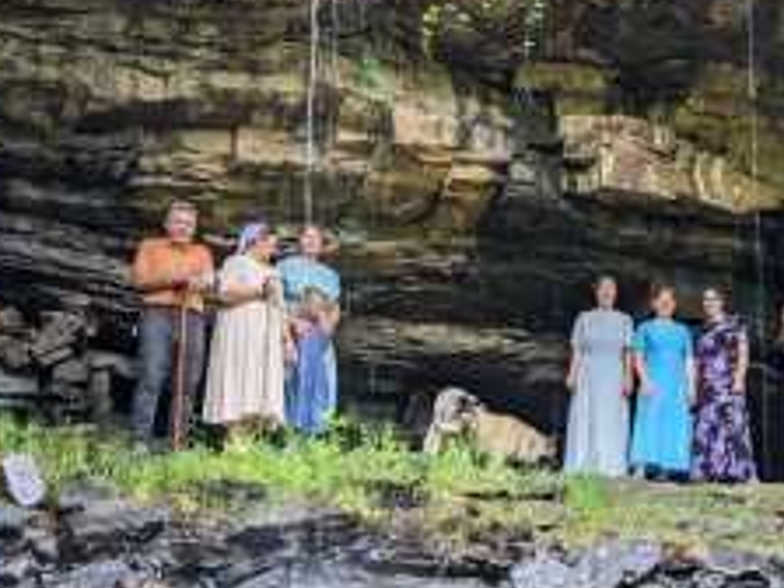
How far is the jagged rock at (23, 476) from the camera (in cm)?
819.9
